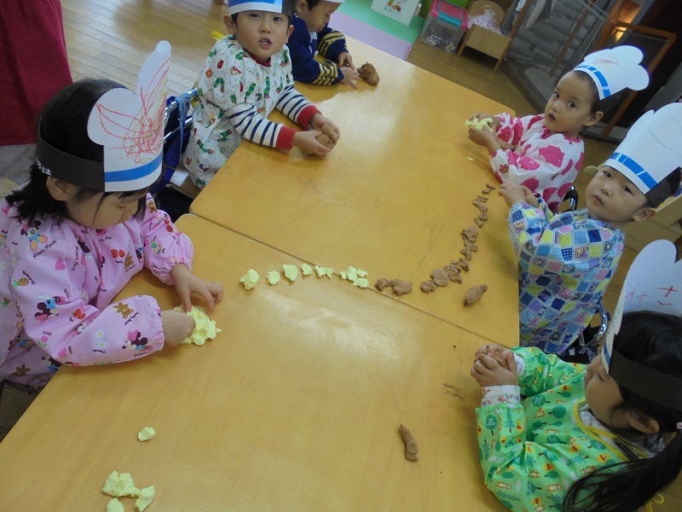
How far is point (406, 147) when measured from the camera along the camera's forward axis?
5.51ft

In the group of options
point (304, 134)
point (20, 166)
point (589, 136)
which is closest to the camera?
point (304, 134)

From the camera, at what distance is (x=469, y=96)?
2.15m

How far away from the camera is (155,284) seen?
1.01 metres

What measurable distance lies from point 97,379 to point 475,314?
0.88 meters

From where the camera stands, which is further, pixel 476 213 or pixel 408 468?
pixel 476 213

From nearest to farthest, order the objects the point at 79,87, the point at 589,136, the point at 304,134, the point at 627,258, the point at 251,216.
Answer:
the point at 79,87, the point at 251,216, the point at 304,134, the point at 627,258, the point at 589,136

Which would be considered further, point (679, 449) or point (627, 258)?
point (627, 258)

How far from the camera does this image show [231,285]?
105 cm

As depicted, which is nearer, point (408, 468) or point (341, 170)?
point (408, 468)

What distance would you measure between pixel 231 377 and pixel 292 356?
0.44 feet

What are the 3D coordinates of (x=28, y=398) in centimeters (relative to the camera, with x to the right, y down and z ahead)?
(-97, 44, 147)

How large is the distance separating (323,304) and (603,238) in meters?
0.88

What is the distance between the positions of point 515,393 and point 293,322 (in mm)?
498

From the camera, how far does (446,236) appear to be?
1.41 m

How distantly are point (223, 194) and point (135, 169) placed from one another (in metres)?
0.41

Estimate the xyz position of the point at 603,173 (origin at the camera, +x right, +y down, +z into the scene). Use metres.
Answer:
(0.80, -0.25, 1.44)

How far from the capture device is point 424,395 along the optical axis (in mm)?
1012

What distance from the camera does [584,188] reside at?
12.4ft

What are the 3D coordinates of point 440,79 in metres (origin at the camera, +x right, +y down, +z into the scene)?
(0.46, -0.81, 2.18)

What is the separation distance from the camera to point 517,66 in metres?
5.03

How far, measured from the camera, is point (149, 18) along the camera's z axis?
11.8ft

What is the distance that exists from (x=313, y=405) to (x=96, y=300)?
490 mm
